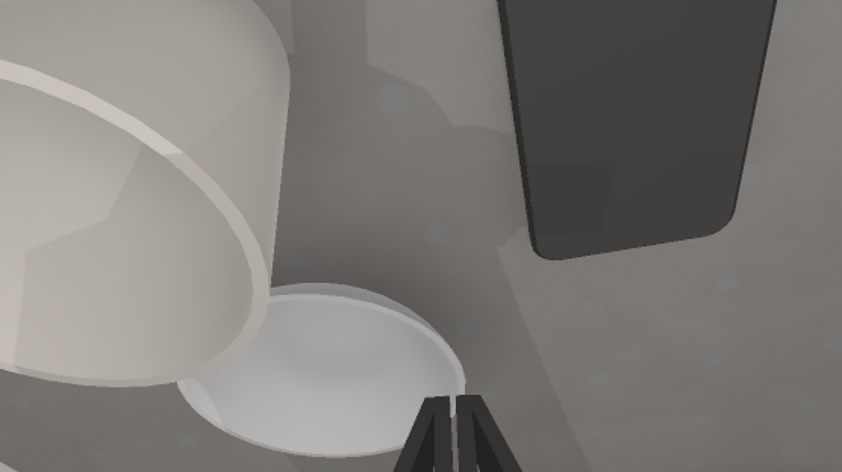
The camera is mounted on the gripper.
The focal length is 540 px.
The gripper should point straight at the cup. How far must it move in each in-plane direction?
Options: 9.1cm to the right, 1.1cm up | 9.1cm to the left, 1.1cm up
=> 9.1cm to the left, 1.1cm up
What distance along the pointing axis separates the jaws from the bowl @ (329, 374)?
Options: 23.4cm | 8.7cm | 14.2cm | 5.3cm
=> 14.2cm
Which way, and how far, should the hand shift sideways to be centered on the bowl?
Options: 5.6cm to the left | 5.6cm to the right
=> 5.6cm to the left
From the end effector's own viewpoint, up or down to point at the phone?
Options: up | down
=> up
